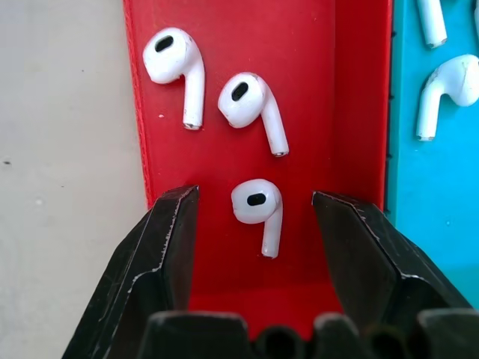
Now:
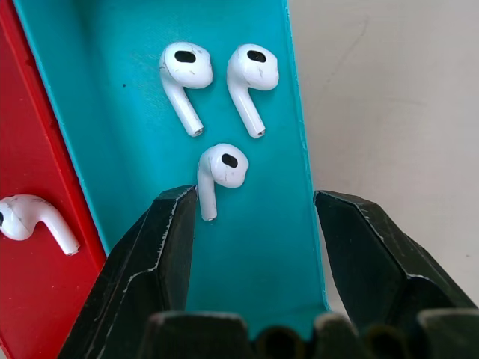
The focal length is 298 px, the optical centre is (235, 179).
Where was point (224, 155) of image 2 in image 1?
moved
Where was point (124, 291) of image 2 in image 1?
on the gripper
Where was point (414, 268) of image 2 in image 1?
on the gripper
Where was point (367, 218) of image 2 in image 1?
on the gripper
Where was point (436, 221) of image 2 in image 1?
out of view
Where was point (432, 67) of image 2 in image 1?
out of view
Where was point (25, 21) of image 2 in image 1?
out of view
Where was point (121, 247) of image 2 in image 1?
on the gripper
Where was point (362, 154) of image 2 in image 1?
out of view
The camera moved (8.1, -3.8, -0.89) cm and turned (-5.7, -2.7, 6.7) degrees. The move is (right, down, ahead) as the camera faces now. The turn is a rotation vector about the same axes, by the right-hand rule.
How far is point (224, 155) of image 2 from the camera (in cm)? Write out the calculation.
Same point in image 1: it moved, so can't triangulate
Depth ≈ 11.5 cm
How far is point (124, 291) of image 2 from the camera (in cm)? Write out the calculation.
Same point in image 1: it moves with the camera, so can't triangulate
Depth ≈ 5.7 cm
